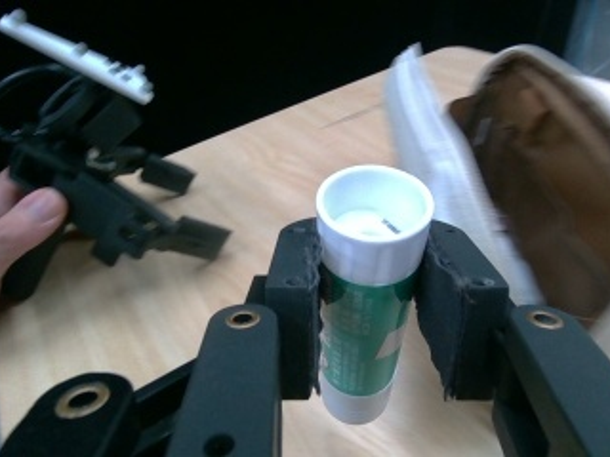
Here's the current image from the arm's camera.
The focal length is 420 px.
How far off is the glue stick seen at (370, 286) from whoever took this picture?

0.083 m or so.

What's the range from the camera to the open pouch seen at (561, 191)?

Its depth is about 0.200 m.

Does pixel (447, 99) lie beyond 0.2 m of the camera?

Yes.

